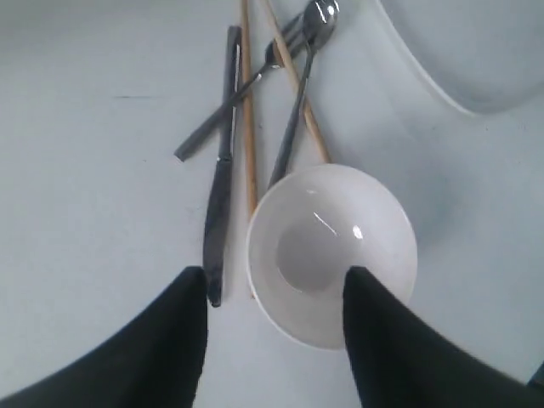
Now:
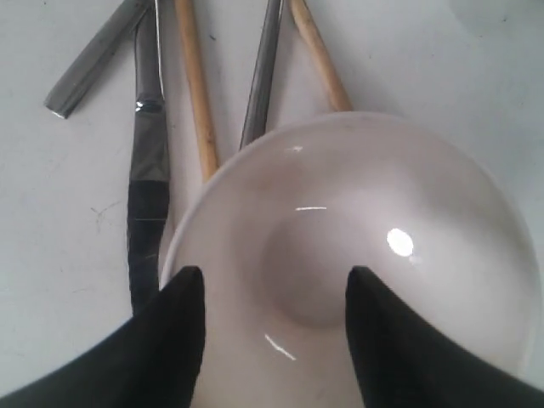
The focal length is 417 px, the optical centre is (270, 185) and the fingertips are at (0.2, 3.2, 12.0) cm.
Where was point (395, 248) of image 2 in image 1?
[356, 235]
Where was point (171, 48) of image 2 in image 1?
[238, 131]
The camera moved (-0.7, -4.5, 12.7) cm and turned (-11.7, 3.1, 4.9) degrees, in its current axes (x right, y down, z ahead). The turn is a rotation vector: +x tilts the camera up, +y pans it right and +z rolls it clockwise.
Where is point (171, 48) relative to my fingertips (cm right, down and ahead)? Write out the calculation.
In image 1: (238, 131)
Lens distortion: small
Without the rotation = (238, 131) rotated by (11.7, -3.1, -4.9) degrees = (204, 44)
Shift in x = 204 - 171 = 33 px
Pixels from centre = 204 - 270 = -66 px
Depth = (focal length * move right - pixels from centre * move ahead) / shift = (417 * (-0.7) - (-66) * 12.7) / 33 = (-291.9 - (-838.2)) / 33 = 546.3 / 33 = 16.6 cm
Right of the camera = (x - centre x) * depth / focal length = (171 - 270) * 16.6 / 417 = -3.9 cm
Down from the camera = (y - centre y) * depth / focal length = (48 - 185) * 16.6 / 417 = -5.5 cm
Offset = (right, down, depth) - fingertips = (-3.9, -5.5, 16.6) - (0.2, 3.2, 12.0) = (-4.1, -8.7, 4.6) cm
Between the fingers? no
